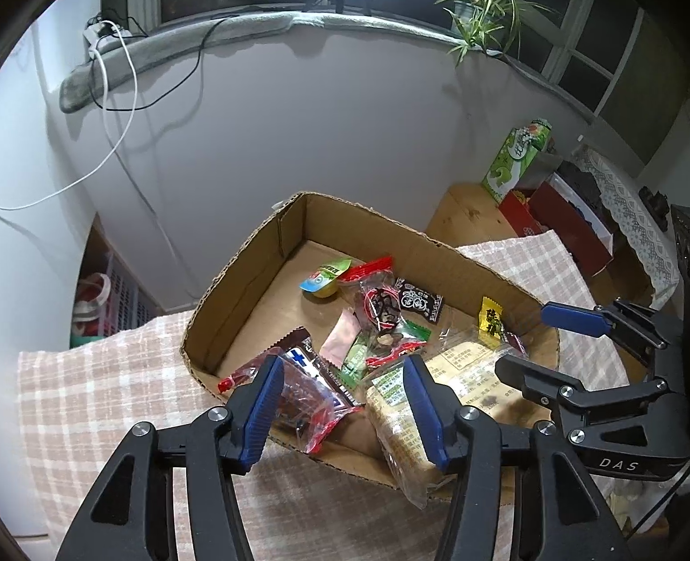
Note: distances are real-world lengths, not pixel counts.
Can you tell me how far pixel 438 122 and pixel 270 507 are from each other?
0.742 meters

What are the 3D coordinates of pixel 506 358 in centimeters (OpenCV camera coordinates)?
(8.9, 4.2, 12.7)

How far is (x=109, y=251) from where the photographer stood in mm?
495

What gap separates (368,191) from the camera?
0.697 meters

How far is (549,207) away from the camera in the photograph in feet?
1.952

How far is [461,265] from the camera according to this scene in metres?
0.212

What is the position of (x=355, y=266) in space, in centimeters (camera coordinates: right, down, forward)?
(0.9, -1.2, 25.0)

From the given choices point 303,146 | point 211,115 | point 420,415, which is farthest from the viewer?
point 303,146

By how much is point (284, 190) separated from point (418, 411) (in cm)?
60.2

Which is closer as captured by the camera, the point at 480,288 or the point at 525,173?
the point at 480,288

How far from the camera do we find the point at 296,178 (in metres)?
0.586

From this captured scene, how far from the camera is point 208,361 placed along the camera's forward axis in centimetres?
17.7

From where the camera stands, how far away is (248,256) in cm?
18.7

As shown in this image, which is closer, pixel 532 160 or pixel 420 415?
pixel 420 415

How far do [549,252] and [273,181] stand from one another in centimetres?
55.7

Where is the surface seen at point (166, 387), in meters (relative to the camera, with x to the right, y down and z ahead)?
(-0.145, 0.086, 0.175)

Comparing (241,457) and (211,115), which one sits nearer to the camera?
(241,457)

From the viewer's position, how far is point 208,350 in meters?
0.175

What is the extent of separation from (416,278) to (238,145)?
1.449 feet

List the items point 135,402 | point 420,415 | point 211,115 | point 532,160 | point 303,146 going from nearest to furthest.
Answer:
point 420,415, point 135,402, point 211,115, point 303,146, point 532,160

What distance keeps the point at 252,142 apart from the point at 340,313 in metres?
0.427

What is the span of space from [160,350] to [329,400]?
0.154 metres

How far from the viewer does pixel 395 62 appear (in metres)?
0.400
